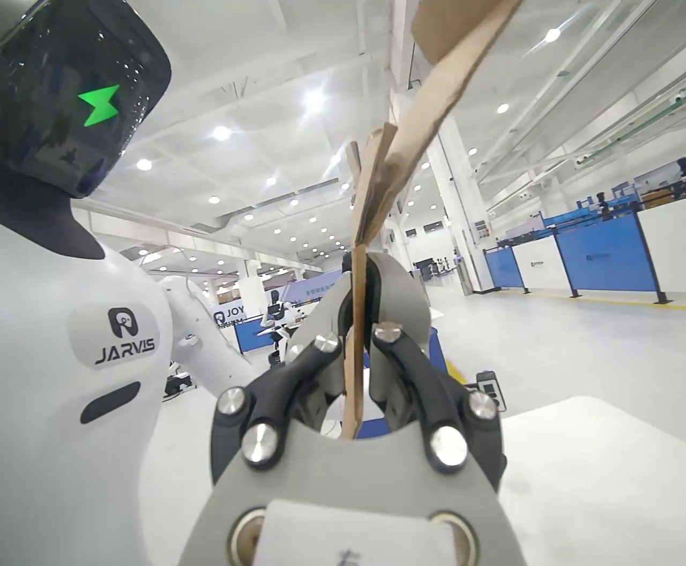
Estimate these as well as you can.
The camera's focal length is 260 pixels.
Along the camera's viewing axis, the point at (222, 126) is 3643 millimeters out.
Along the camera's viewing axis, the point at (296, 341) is 94 millimeters out.
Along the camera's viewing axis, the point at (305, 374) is 78 millimeters out.
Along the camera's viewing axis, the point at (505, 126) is 5374 millimeters out.
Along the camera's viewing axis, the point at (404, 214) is 7009 millimeters out.
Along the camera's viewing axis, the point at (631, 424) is 536 millimeters out.
